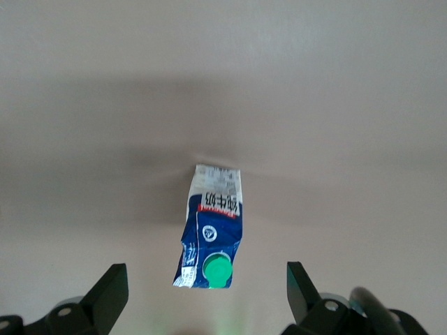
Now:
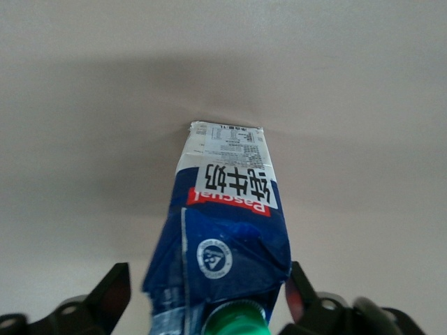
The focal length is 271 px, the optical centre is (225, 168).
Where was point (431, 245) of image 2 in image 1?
[353, 250]
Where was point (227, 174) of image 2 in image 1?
[216, 198]
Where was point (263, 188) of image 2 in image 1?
[234, 205]
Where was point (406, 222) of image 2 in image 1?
[334, 233]
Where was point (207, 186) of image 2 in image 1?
[206, 203]
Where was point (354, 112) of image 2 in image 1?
[295, 163]
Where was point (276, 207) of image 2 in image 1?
[238, 215]
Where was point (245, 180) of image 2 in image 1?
[225, 201]
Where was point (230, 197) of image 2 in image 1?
[217, 209]
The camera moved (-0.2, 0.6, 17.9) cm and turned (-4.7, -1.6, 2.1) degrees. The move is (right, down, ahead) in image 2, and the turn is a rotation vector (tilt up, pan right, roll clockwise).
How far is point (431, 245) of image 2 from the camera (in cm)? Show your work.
In image 1: (353, 250)
Lens distortion: small
Corrected for the turn = (353, 250) rotated by (4.7, 1.6, -2.1) degrees = (362, 222)
Parallax in x = 362 - 431 = -69 px
Pixels from centre = 362 - 225 = 137 px
Depth = (focal length * move right - pixels from centre * move ahead) / parallax = (271 * (-0.2) - 137 * 17.9) / (-69) = (-54.2 - 2452.3) / (-69) = -2506.5 / (-69) = 36.3 cm
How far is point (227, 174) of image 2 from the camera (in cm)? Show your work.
In image 1: (216, 198)
Lens distortion: small
Corrected for the turn = (216, 198) rotated by (4.7, 1.6, -2.1) degrees = (224, 176)
Parallax in x = 224 - 227 = -3 px, too small to triangulate
Estimated depth: about 18.2 cm
